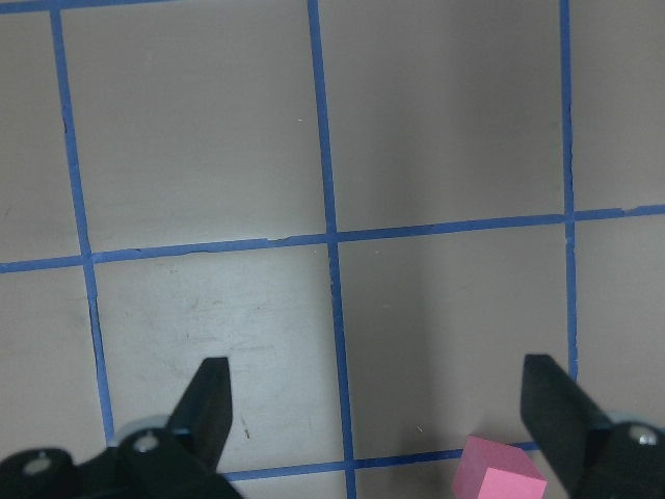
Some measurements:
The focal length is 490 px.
Operator: Find the distance between the spot at pixel [240, 50] and the camera.
a. 0.837m
b. 0.454m
Robot: b
Operator: What's the depth to the spot at pixel [500, 239]?
a. 2.000m
b. 0.985m
c. 0.485m
Robot: c
Operator: What's the camera's distance to the spot at pixel [147, 41]?
a. 0.736m
b. 0.274m
c. 0.449m
Robot: c
Operator: What's the as-the-crow-flies distance from the spot at pixel [375, 412] to the spot at pixel [500, 239]?
a. 0.426m
b. 0.216m
c. 0.056m
d. 0.109m
Robot: b
Operator: How far back from the lens is the spot at pixel [375, 412]?
a. 0.251m
b. 0.498m
Robot: b
